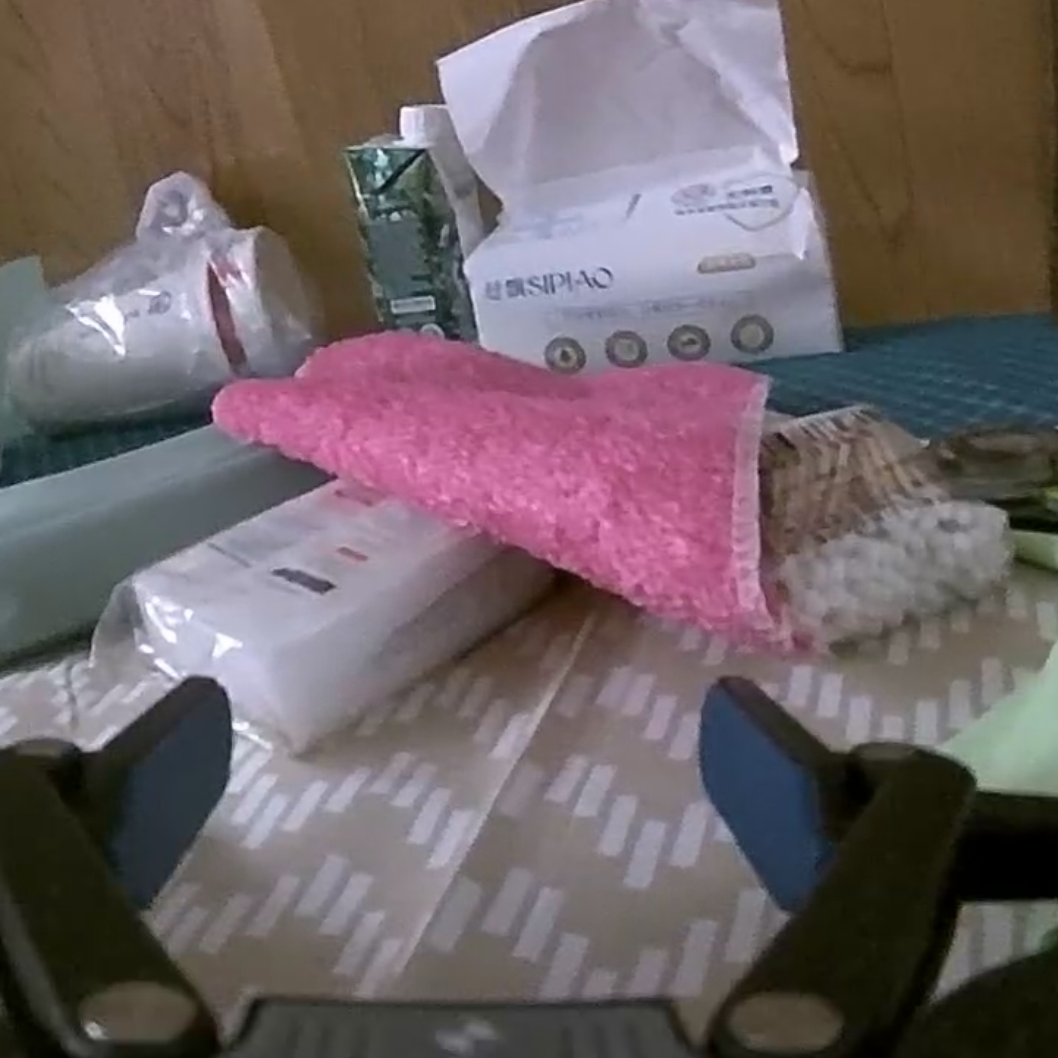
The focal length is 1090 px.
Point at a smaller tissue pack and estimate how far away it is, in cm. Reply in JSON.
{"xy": [633, 132], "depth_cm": 41.1}
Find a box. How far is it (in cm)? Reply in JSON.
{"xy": [699, 270], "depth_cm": 39.4}
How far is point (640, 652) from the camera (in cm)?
22.7
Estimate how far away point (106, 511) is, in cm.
28.1
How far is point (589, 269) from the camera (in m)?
0.412
